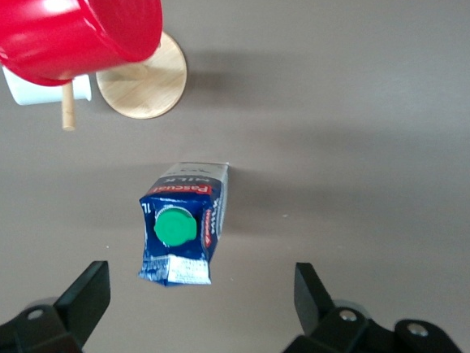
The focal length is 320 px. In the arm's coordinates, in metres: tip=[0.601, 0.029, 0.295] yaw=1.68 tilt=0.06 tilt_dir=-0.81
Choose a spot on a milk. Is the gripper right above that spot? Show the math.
Milk: at (183, 227)
Where the gripper would land: (217, 209)
Offset right in the image ≈ -0.028 m
Offset up in the image ≈ -0.005 m
Image right, in the arm's axes = (cos(yaw), sin(yaw)) = (cos(1.68), sin(1.68)) = (-0.109, 0.994)
Image up, in the arm's axes = (-sin(yaw), cos(yaw)) = (-0.994, -0.109)
Move = offset right · image right + offset up · image up = -0.028 · (-0.109, 0.994) + (-0.005) · (-0.994, -0.109) = (0.008, -0.027) m
Target = tip + move = (0.601, 0.029) + (0.008, -0.027) = (0.609, 0.002) m
Length of the move = √(0.008² + (-0.027)²) = 0.028 m
Lined up (within 0.02 m)? 0.028 ≥ 0.02, so no
